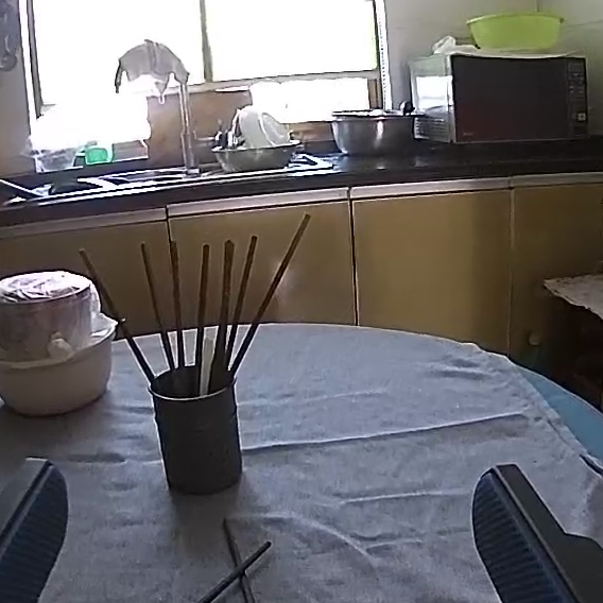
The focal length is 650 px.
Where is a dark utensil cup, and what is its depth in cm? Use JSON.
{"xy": [196, 426], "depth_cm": 57.2}
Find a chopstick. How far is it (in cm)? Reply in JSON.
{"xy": [261, 551], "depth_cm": 49.3}
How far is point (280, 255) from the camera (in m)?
1.522
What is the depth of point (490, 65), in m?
1.618
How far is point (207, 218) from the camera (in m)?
1.483
